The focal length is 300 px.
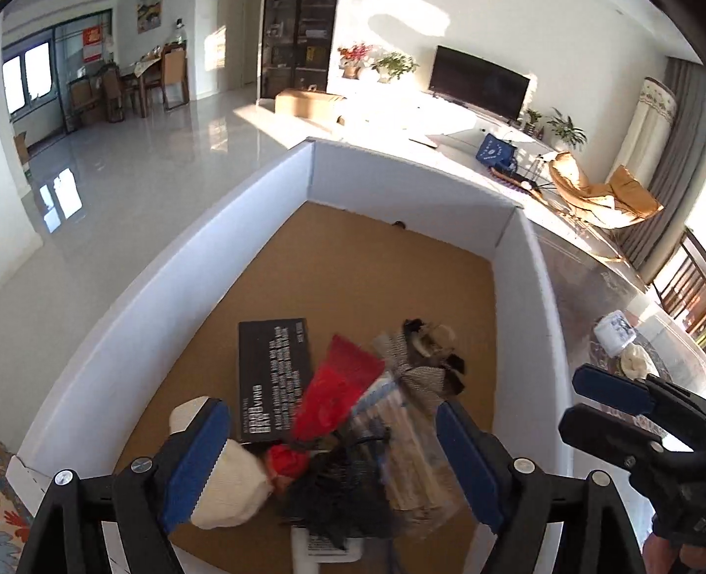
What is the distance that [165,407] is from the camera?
198 millimetres

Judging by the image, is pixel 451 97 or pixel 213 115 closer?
pixel 451 97

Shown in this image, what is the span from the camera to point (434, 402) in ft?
0.770

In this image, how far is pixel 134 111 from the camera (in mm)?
2737

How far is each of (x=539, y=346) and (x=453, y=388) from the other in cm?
8.7

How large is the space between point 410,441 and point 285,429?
0.319 feet

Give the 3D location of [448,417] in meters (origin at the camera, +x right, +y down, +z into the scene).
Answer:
(0.033, 0.043, 0.093)

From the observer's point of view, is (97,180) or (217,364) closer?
(217,364)

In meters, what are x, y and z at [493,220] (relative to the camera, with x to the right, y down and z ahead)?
(0.190, -0.093, 0.373)

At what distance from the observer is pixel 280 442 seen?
0.170 meters

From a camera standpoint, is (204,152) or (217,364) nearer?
(217,364)

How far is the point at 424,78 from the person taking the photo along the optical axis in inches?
90.49

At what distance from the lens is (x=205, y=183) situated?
63.91 inches

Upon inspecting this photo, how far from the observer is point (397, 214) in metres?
0.414

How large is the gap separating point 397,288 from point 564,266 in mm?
372

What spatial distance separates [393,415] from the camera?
0.706ft

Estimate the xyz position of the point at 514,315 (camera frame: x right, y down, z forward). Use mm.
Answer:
(169, 25, 284)

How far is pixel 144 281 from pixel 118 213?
5.820 feet

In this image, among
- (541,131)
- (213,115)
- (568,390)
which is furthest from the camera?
(213,115)

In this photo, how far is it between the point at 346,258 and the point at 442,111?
265.5 centimetres

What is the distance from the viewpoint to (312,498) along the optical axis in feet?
0.500

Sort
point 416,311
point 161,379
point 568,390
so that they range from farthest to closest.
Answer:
point 416,311, point 161,379, point 568,390

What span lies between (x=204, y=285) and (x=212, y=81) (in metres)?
4.521
